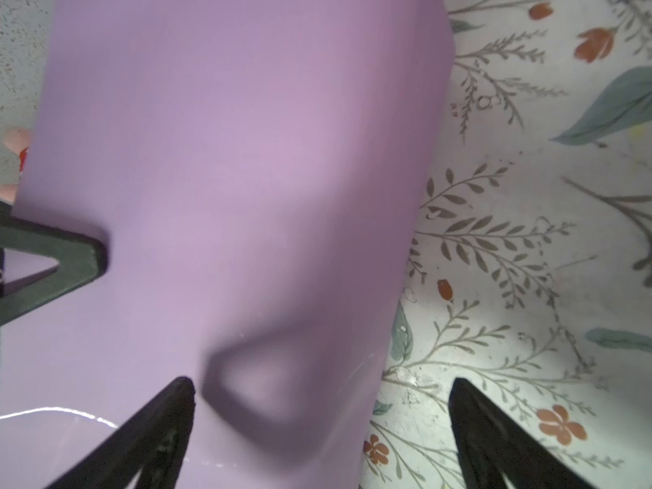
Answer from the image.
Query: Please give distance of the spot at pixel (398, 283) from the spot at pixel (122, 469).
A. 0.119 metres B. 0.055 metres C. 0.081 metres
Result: A. 0.119 metres
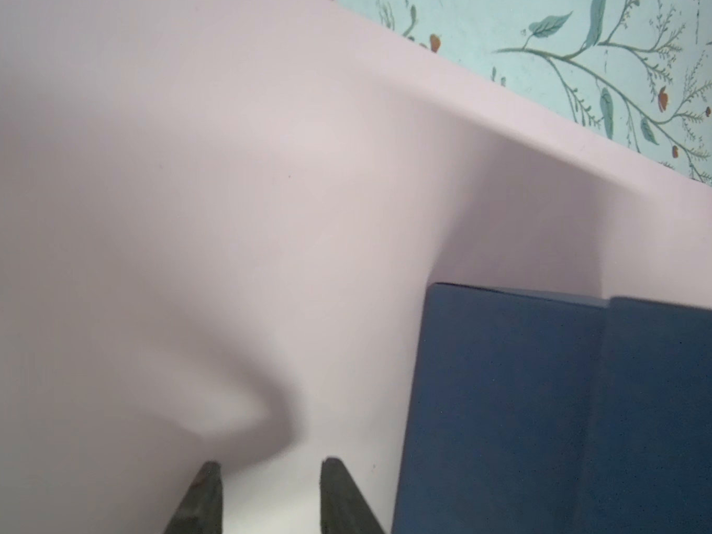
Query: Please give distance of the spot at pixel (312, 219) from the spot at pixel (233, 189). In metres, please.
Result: 0.023 metres
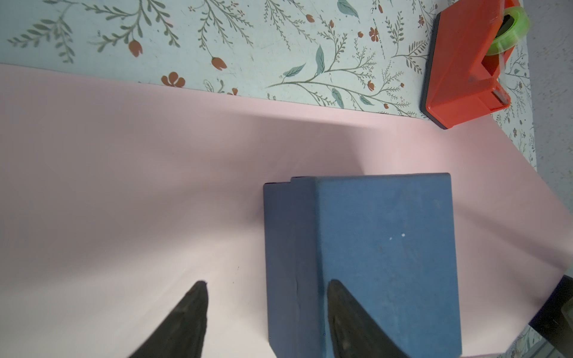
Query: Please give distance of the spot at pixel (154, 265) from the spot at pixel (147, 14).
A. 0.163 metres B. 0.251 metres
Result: A. 0.163 metres
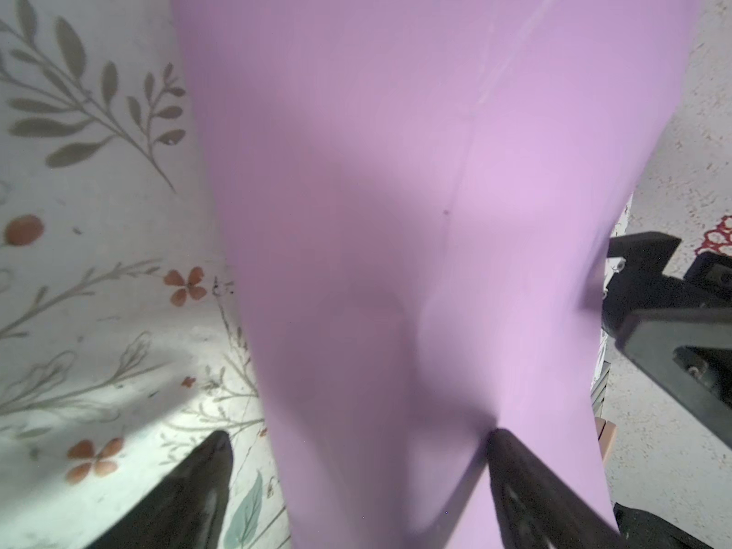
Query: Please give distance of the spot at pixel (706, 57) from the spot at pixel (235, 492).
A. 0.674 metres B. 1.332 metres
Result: A. 0.674 metres
